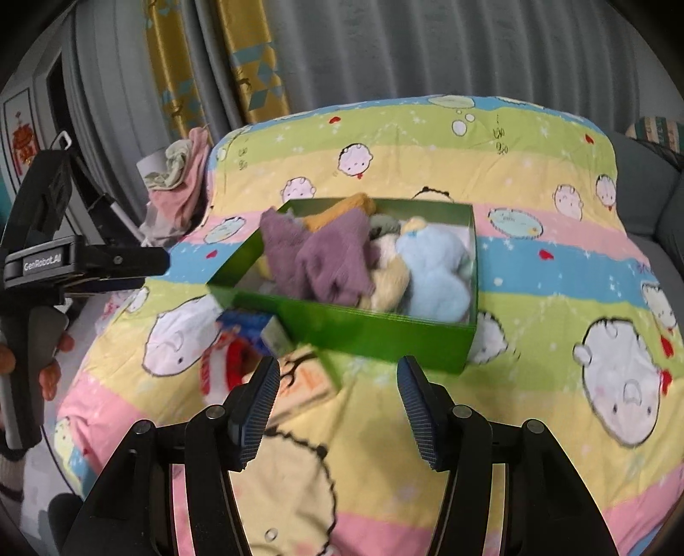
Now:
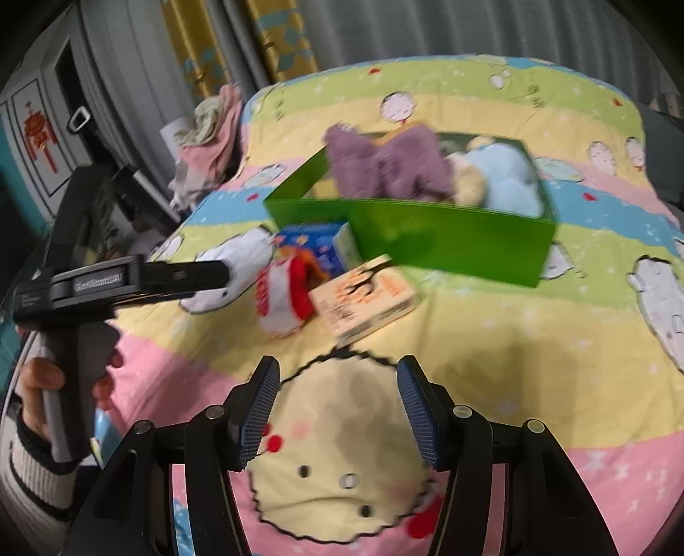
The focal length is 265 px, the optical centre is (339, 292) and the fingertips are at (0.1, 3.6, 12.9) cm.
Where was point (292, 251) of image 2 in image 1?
[230, 336]
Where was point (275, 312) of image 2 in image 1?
[215, 393]
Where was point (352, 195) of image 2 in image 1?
[285, 282]
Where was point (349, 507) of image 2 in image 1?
[269, 553]
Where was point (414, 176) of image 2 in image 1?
[332, 276]
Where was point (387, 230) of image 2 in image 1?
[314, 320]
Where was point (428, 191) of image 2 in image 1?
[347, 290]
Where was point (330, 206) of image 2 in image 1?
[259, 299]
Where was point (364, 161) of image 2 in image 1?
[295, 248]
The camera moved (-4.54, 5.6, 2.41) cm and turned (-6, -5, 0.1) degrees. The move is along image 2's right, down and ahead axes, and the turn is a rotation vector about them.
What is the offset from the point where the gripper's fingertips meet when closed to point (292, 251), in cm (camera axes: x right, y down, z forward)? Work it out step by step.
Match in image 1: (230, 336)
Lens distortion: too large to triangulate
Depth ~ 24.2 cm
Right of the camera ~ -4.4 cm
Down from the camera ~ -3.9 cm
From the fingertips = (right, down, depth) - fingertips = (-4.4, -3.9, 24.2) - (0.1, 3.6, 12.9) = (-4.5, -7.5, 11.3) cm
Between the fingers? no
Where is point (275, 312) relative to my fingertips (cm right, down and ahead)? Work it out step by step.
Match in image 1: (215, 393)
Lens distortion: too large to triangulate
Depth ~ 21.3 cm
Right of the camera = (x - centre x) * depth / focal length = (275 - 339) * 21.3 / 265 = -5.1 cm
Down from the camera = (y - centre y) * depth / focal length = (312 - 292) * 21.3 / 265 = 1.6 cm
From the fingertips = (right, down, depth) - fingertips = (-5.1, 1.6, 21.3) - (0.1, 3.6, 12.9) = (-5.2, -2.0, 8.4) cm
Between the fingers? no
